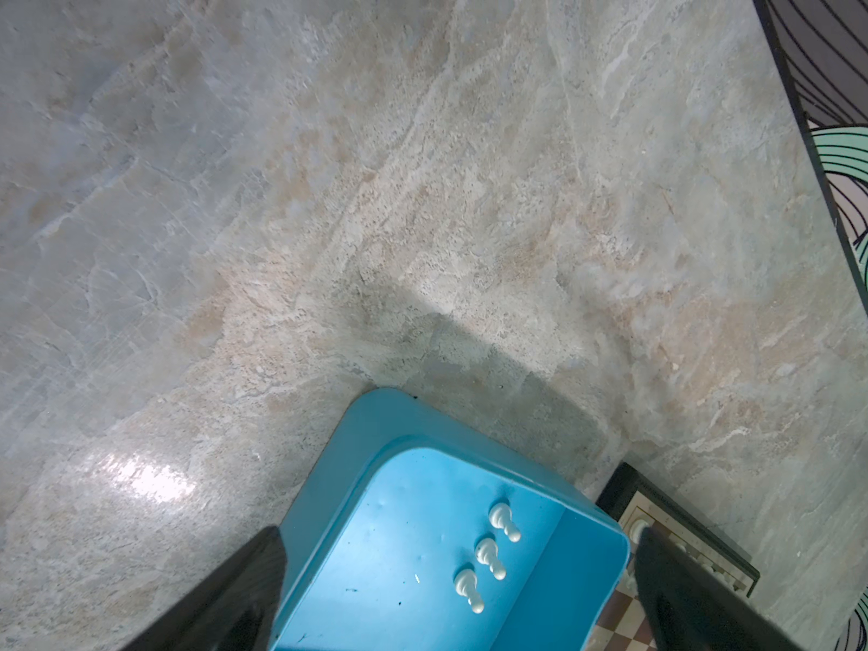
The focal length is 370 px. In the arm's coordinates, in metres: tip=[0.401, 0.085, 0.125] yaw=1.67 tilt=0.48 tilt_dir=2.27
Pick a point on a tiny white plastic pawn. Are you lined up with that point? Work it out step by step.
Tiny white plastic pawn: pixel (464, 581)
Going straight down, the gripper lands at: (394, 436)
Offset right in the image ≈ 0.054 m
Offset up in the image ≈ -0.129 m
Image right, in the arm's axes = (cos(yaw), sin(yaw)) = (cos(1.67), sin(1.67)) = (-0.099, 0.995)
Image up, in the arm's axes = (-sin(yaw), cos(yaw)) = (-0.995, -0.099)
Move = offset right × image right + offset up × image up = 0.054 × (-0.099, 0.995) + (-0.129) × (-0.995, -0.099) = (0.123, 0.067) m
New position = tip + move = (0.401, 0.085) + (0.123, 0.067) = (0.524, 0.152) m
Length of the move = √(0.123² + 0.067²) = 0.140 m
Lined up (within 0.02 m)? 0.140 ≥ 0.02, so no
